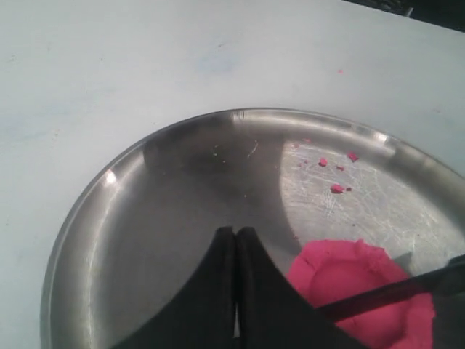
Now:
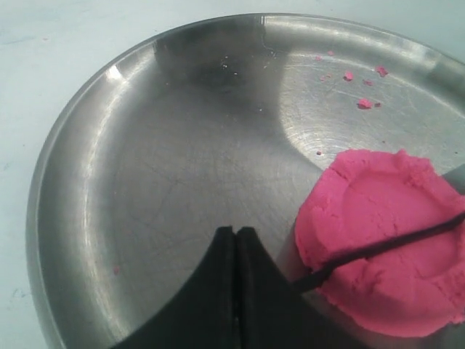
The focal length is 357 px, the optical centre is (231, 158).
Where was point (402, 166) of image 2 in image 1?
[361, 255]
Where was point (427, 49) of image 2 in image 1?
[388, 138]
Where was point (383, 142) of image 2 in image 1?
[353, 225]
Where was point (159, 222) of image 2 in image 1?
[153, 306]
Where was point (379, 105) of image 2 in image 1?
[350, 189]
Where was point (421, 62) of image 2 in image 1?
[383, 150]
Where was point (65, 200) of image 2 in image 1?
[73, 289]
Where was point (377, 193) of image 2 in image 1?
[340, 280]
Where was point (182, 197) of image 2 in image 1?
[173, 281]
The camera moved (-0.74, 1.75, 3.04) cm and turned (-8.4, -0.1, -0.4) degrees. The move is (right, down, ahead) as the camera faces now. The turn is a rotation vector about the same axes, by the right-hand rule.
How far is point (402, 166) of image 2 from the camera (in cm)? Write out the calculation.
Same point in image 1: (361, 255)
Lens distortion: small
Corrected for the turn = (361, 255) rotated by (8.4, 0.1, 0.4) degrees = (358, 201)
Shift in x = 358 − 402 = -44 px
Pixels from centre = 358 − 231 = 127 px
Depth = (focal length × move right − pixels from centre × move ahead) / shift = (357 × (-0.74) − 127 × 3.04) / (-44) = (-264.18 − 386.08) / (-44) = -650.26 / (-44) = 14.8 cm
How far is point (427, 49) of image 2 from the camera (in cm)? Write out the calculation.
Same point in image 1: (388, 138)
Lens distortion: small
Corrected for the turn = (388, 138) rotated by (8.4, 0.1, 0.4) degrees = (392, 86)
Shift in y = 86 − 49 = 37 px
Pixels from centre = 86 − 158 = -72 px
Depth = (focal length × move down − pixels from centre × move ahead) / shift = (357 × 1.75 − (-72) × 3.04) / 37 = (624.75 − (-218.88)) / 37 = 843.63 / 37 = 22.8 cm
